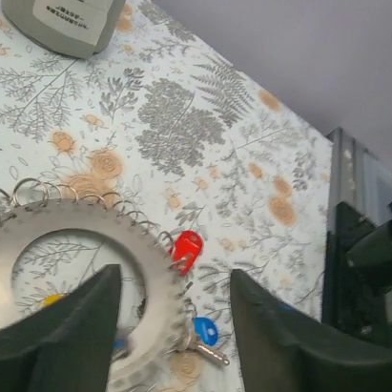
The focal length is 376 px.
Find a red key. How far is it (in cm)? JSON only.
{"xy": [187, 248], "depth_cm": 30.1}
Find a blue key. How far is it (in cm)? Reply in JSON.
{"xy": [204, 331], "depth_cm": 27.2}
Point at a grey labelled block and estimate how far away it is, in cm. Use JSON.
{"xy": [67, 16], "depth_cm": 33.4}
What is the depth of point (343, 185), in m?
0.525
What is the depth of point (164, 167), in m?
0.355
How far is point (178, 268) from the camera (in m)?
0.285
